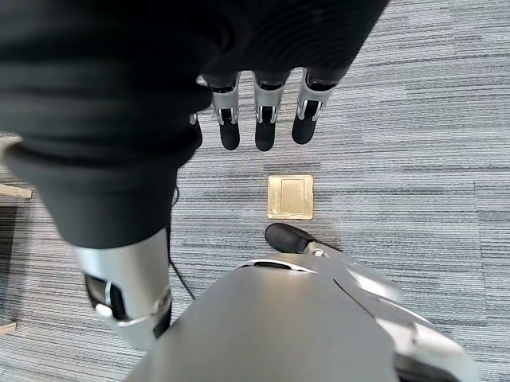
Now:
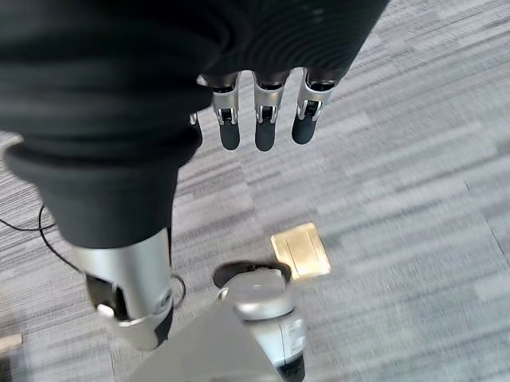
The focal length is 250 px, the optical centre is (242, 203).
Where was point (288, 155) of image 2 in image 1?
hidden
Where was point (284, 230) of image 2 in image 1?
[281, 171]
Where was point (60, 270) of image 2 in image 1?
hidden
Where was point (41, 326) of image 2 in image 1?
hidden
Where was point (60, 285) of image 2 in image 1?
hidden
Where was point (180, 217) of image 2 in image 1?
hidden
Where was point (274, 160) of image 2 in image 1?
hidden
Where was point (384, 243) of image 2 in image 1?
[371, 212]
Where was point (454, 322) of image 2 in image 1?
[408, 303]
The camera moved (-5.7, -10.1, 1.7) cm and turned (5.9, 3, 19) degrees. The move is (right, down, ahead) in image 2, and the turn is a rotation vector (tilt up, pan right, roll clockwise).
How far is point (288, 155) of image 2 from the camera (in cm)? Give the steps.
Match in image 1: hidden, so can't triangulate
Estimated depth ~ 63.0 cm
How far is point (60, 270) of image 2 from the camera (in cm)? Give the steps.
Match in image 1: hidden, so can't triangulate
Estimated depth ~ 72.2 cm
